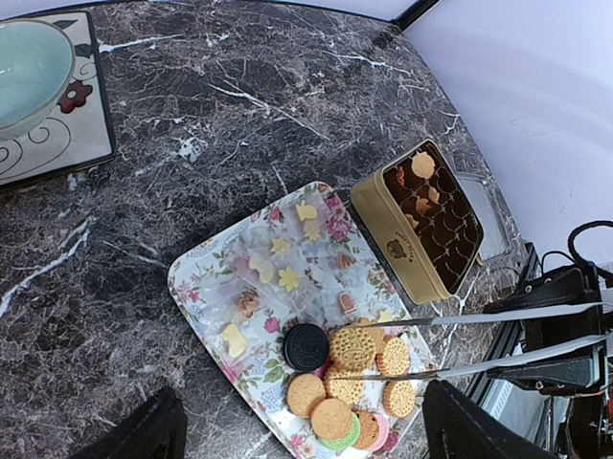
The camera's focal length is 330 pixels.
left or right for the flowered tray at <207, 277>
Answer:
Left, as far as I can tell.
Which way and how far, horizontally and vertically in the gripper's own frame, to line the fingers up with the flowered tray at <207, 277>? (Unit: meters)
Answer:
It's 0.081 meters to the left and 0.061 meters down in the gripper's frame.
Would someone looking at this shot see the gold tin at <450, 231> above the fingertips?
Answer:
Yes.
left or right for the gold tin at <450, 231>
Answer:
Right, as far as I can tell.
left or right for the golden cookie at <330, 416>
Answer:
Right, as far as I can tell.
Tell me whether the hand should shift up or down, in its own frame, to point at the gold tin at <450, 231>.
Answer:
To aim directly at the gold tin at <450, 231>, the end effector must shift, in its own frame, down.
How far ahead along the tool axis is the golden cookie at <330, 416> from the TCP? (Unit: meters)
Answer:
0.116 meters or so.
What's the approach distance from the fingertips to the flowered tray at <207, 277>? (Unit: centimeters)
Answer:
Around 17.0 centimeters to go.
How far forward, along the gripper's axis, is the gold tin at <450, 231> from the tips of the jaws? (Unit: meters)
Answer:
Still 0.322 meters.
